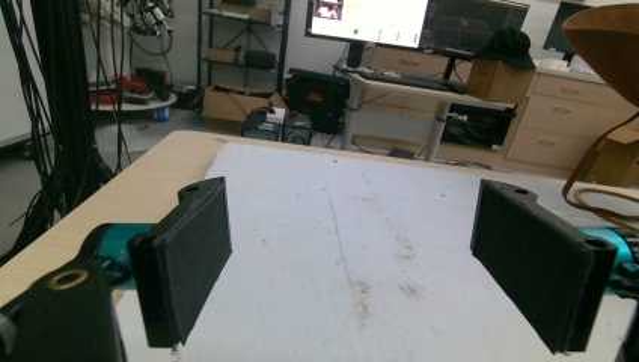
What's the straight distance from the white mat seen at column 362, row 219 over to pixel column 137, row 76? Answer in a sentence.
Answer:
The distance is about 3.31 metres.
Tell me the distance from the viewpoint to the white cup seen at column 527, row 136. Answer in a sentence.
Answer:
There isn't a white cup in this view.
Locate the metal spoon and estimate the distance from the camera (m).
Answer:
I don't see a metal spoon.
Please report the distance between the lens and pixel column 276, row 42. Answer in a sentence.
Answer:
It's roughly 3.25 metres from the lens.
